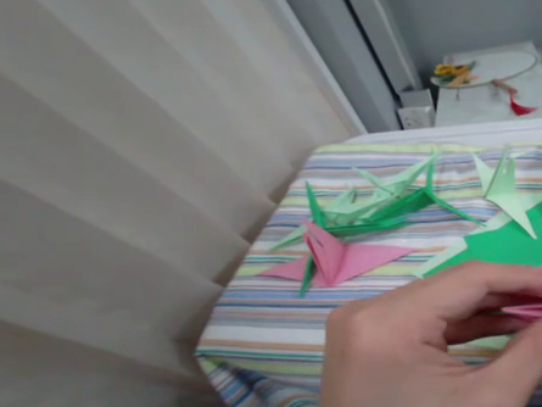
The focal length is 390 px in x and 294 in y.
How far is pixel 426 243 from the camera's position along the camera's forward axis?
0.300 m

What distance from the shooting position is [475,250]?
0.877ft

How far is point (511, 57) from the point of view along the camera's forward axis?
801mm

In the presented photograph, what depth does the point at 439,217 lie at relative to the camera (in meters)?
0.317

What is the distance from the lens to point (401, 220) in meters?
0.337

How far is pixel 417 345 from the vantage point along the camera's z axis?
0.110 metres

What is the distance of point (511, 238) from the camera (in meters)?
0.259

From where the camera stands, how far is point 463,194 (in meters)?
0.325

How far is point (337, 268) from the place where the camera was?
0.324m
